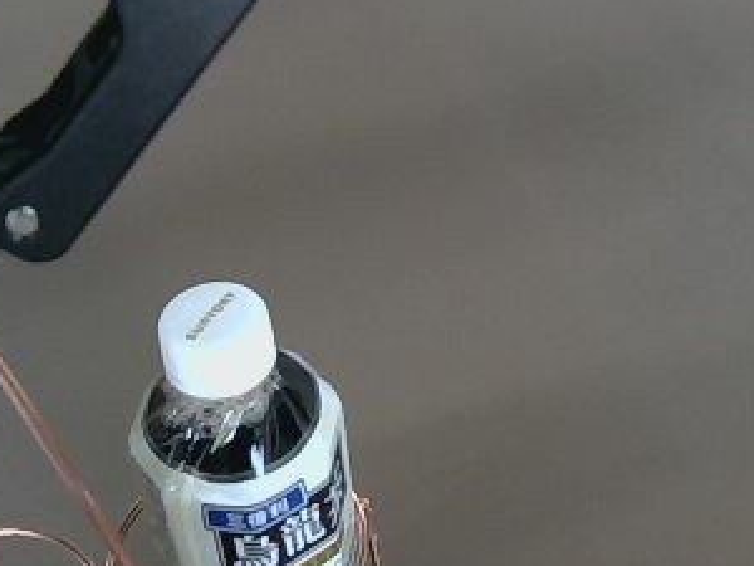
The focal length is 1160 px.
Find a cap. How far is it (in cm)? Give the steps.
Location: (217, 338)
Edge pixels: (205, 286), (227, 397)
Size in the image = √((227 - 205)² + (397 - 286)²) = 113 px
Physical size ≈ 3.1 cm
Depth = focal length · physical size / size in the image = 1160 · 3.1 / 113 = 31.8 cm
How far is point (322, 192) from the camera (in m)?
0.71
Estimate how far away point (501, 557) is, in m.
0.49
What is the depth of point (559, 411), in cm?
55.0
